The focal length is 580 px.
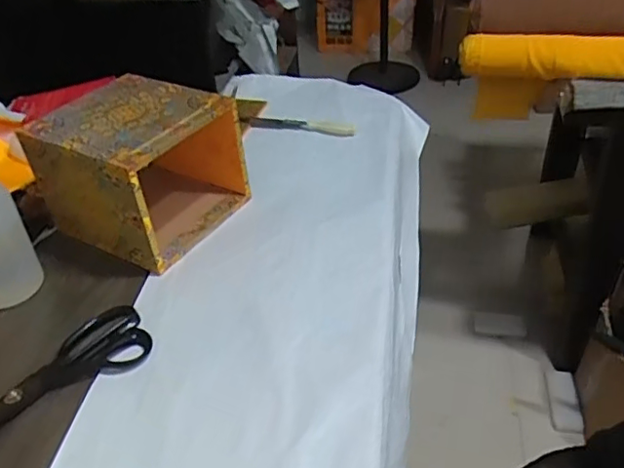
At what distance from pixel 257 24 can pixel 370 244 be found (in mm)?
1174

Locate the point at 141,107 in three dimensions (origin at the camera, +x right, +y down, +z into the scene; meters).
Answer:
(-0.198, -0.147, 0.670)

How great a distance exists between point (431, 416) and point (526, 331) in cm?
38.7

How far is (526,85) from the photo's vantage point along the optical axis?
100.8 cm

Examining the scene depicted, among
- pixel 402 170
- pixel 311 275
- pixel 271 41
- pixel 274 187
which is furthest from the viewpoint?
pixel 271 41

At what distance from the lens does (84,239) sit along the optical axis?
70.3cm

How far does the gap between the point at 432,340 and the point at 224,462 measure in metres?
1.029

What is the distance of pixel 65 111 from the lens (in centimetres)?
67.8

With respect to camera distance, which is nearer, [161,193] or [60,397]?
[60,397]

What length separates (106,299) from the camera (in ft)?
2.035

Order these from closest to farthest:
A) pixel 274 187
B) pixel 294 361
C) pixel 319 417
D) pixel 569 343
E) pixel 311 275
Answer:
pixel 319 417
pixel 294 361
pixel 311 275
pixel 274 187
pixel 569 343

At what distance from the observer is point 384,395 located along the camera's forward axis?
1.719 feet

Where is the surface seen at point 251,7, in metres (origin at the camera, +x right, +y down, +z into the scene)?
(-0.176, -0.655, 1.667)

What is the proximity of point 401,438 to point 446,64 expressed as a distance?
2.392 meters

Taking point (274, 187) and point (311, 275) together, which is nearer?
point (311, 275)

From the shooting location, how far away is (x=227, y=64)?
155.5 cm

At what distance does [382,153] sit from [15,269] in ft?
1.732

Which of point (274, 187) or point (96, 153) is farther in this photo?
point (274, 187)

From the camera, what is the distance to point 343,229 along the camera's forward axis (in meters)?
0.698

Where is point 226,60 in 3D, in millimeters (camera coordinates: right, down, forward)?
(-229, -465, 1551)

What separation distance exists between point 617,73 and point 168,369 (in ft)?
2.790

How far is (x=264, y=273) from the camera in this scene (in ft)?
2.091

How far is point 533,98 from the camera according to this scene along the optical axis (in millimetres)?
1065
